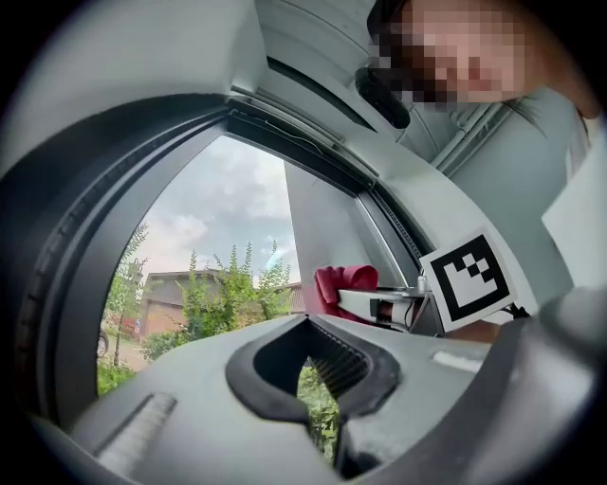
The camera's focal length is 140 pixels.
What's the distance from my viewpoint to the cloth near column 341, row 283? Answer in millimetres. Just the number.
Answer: 191
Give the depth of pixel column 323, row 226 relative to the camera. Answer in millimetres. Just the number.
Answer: 1034
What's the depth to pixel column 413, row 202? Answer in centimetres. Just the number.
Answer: 50.5
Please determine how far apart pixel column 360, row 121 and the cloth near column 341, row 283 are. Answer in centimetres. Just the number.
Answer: 151.2
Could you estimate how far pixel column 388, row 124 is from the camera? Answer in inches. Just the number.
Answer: 40.7
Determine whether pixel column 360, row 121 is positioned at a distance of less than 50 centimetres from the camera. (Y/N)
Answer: N.
